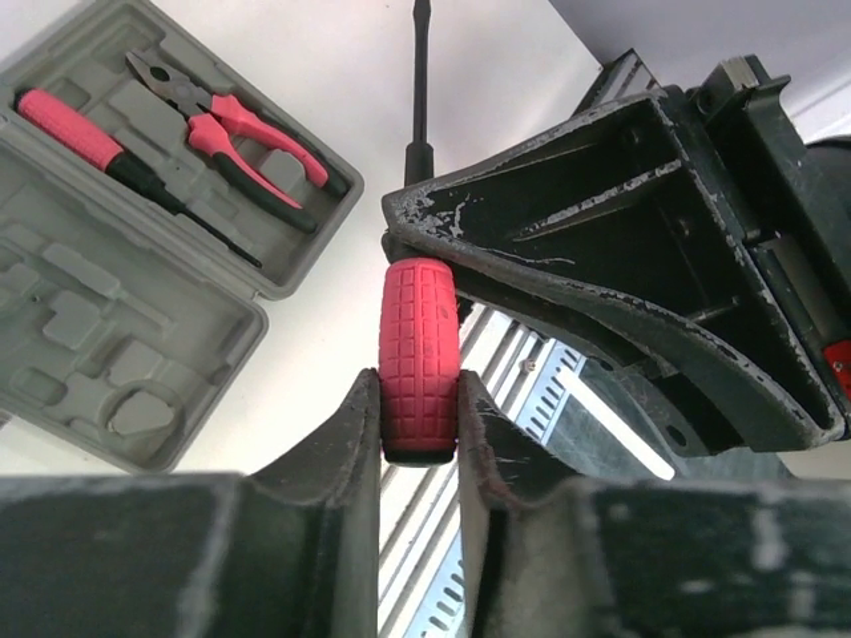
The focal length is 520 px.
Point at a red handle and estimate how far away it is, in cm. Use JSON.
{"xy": [418, 342], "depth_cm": 13.3}
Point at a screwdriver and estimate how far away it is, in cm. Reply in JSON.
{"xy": [72, 129], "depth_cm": 29.8}
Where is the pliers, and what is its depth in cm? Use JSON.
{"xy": [214, 116], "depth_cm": 34.7}
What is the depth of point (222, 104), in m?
0.348
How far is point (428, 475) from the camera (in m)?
0.401
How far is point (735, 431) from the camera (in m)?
0.150
